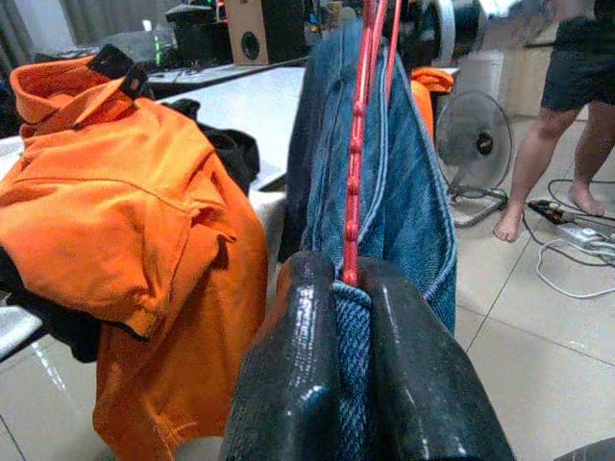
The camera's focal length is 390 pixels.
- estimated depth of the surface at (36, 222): 12in
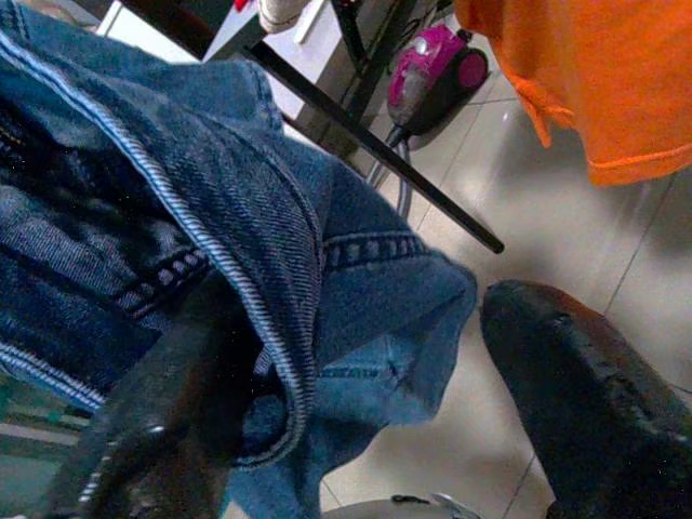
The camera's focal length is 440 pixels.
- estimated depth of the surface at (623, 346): 3in
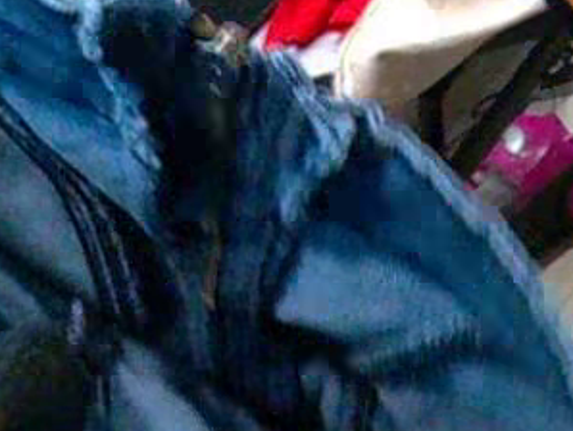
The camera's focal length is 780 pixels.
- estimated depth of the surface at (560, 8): 13in
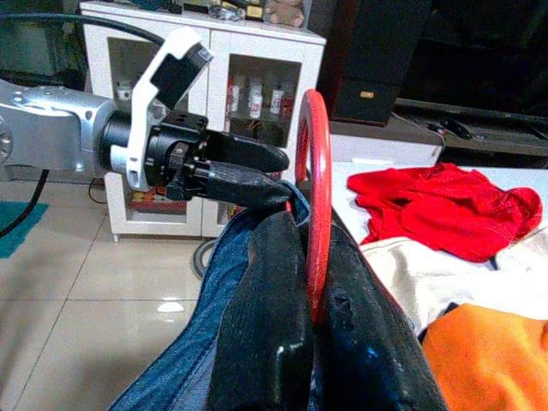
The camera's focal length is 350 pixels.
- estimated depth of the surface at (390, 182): 25in
